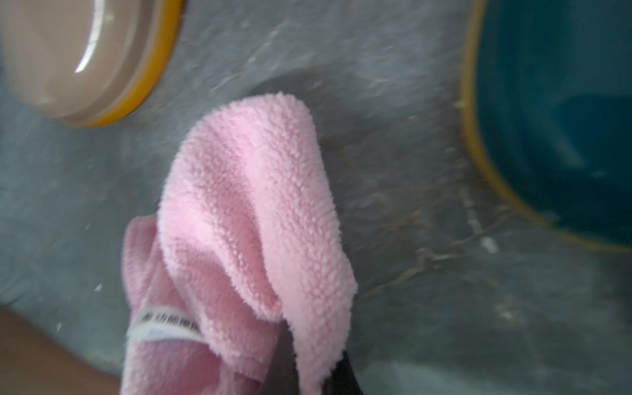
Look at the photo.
the spot at [424, 353] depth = 0.096 metres
the spot at [480, 285] vs the spot at [140, 145] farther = the spot at [140, 145]
Distance (the spot at [62, 304], the spot at [500, 369]) = 0.383 metres
the spot at [500, 369] z distance from camera = 0.085 metres
larger camera distance the spot at [436, 99] or the spot at [62, 304] = the spot at [62, 304]
direct distance the spot at [249, 113]–the spot at [140, 145] = 0.125 metres
depth reading for the spot at [249, 113] = 0.084 metres
